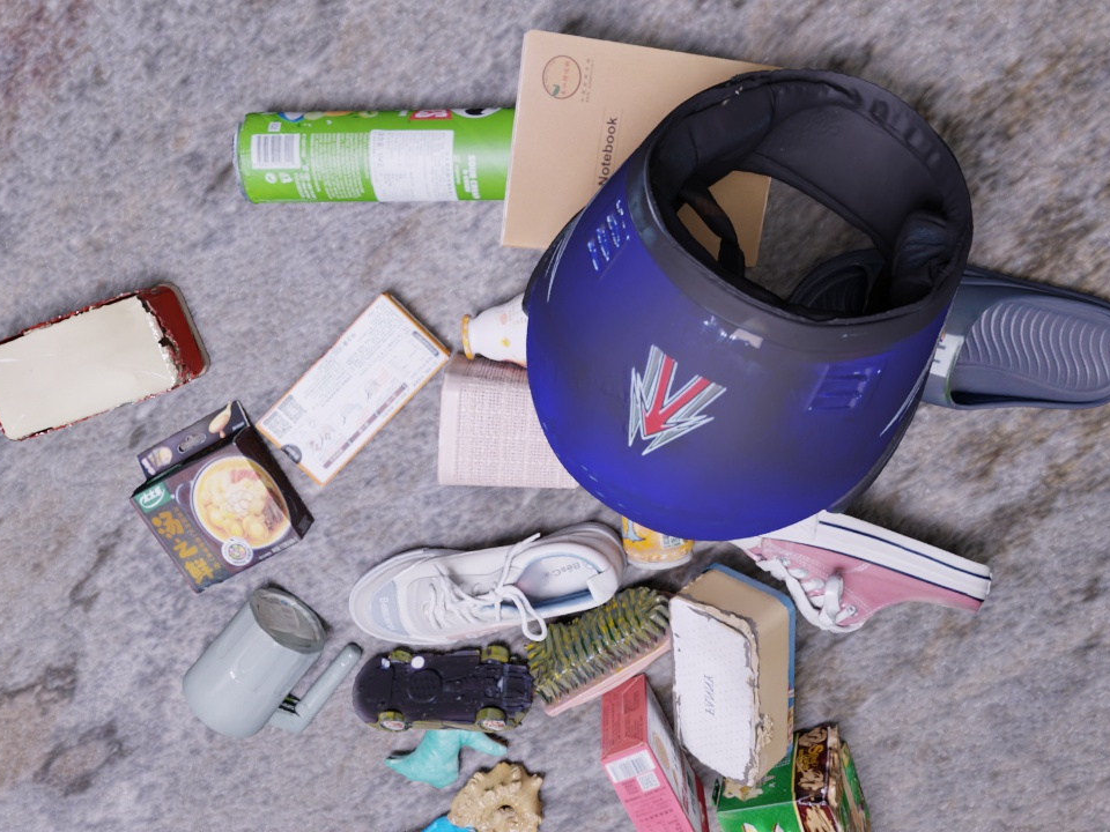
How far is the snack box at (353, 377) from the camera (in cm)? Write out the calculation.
Endpoints: (418, 321), (287, 456)
Actual span ≈ 15.3 cm
Span in the image = √((418 - 287)² + (456 - 321)²) = 188 px
Focal length ≈ 1060 px
Depth = focal length × actual span / span in the image = 1060 × 15.3 / 188 = 86.3 cm
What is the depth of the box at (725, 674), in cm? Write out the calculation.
Endpoints: (732, 569), (732, 780)
Actual span ≈ 16.8 cm
Span in the image = 780 - 569 = 211 px
Depth = focal length × actual span / span in the image = 1060 × 16.8 / 211 = 84.4 cm
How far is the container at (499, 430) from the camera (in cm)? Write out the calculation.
Endpoints: (437, 479), (575, 480)
Actual span ≈ 10.8 cm
Span in the image = √((575 - 437)² + (480 - 479)²) = 138 px
Depth = focal length × actual span / span in the image = 1060 × 10.8 / 138 = 83.0 cm
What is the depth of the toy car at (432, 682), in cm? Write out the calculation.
Endpoints: (353, 687), (535, 687)
Actual span ≈ 15.7 cm
Span in the image = 535 - 353 = 182 px
Depth = focal length × actual span / span in the image = 1060 × 15.7 / 182 = 91.4 cm
